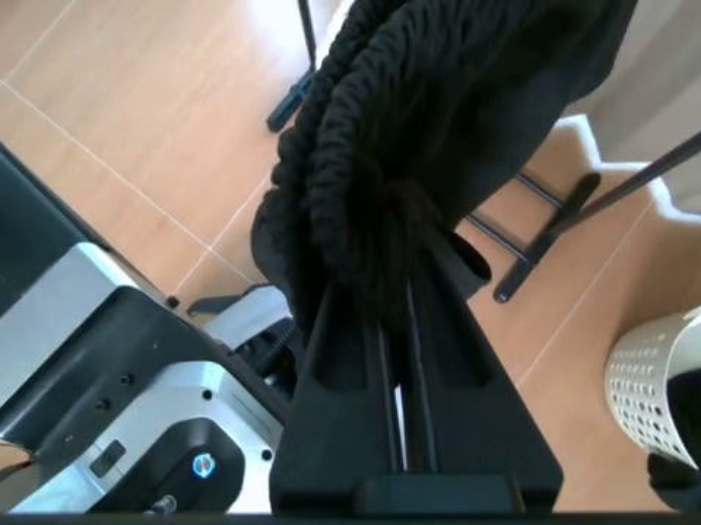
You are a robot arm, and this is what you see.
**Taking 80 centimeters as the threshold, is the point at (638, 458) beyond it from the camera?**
Yes.

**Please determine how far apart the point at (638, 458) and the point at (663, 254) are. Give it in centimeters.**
Roughly 50.7 centimeters.

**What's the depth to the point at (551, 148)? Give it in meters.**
Roughly 1.259 meters.

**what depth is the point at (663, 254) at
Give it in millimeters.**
Roughly 1199 millimeters.

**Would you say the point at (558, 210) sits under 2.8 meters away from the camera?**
Yes.

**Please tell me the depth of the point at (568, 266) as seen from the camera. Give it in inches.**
Roughly 47.7 inches.

